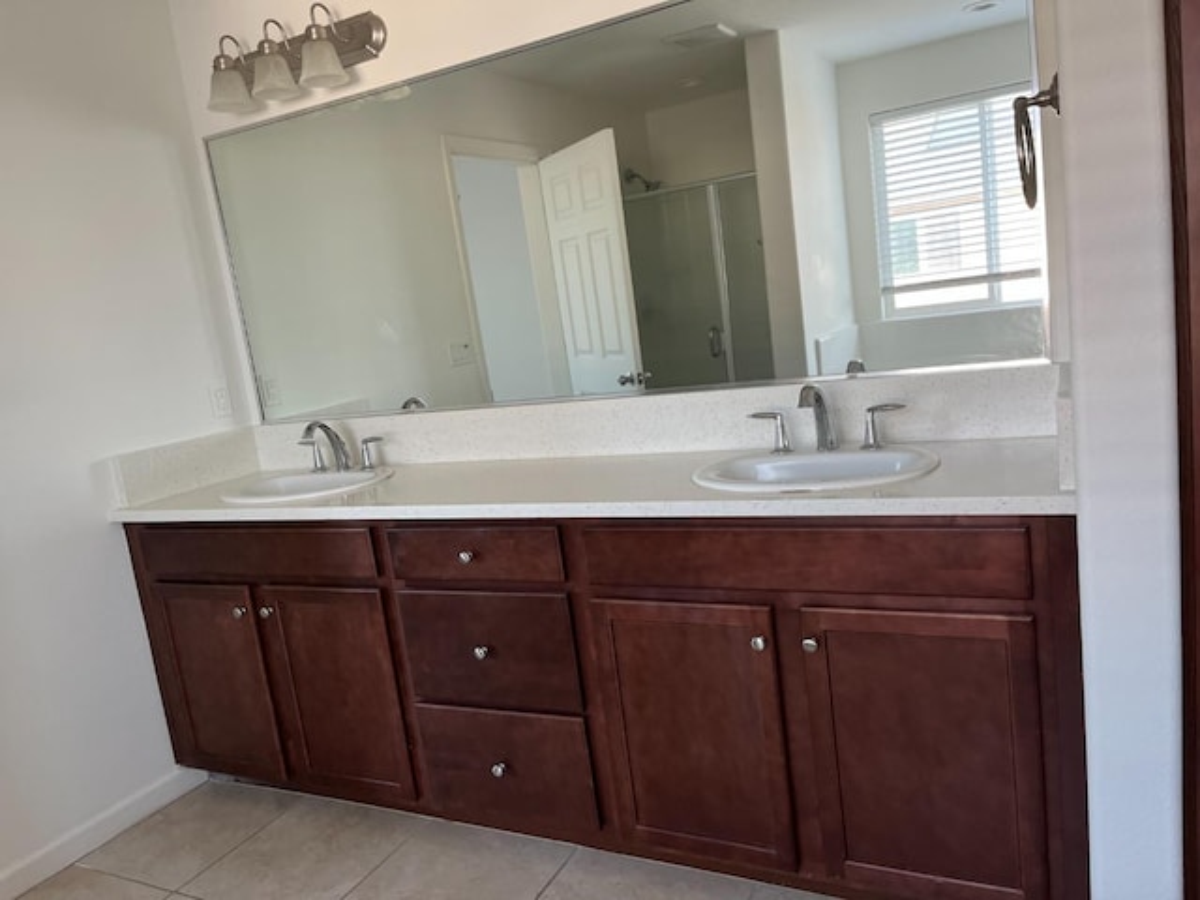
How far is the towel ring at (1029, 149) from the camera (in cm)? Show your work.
Opposite edges: (1056, 72), (1029, 209)
Physical span ≈ 26.5 cm
Apparent span = √((1056 − 1029)² + (209 − 72)²) = 140 px
Focal length ≈ 930 px
Distance = focal length × physical span ÷ apparent span = 930 × 26.5 ÷ 140 = 176.0 cm
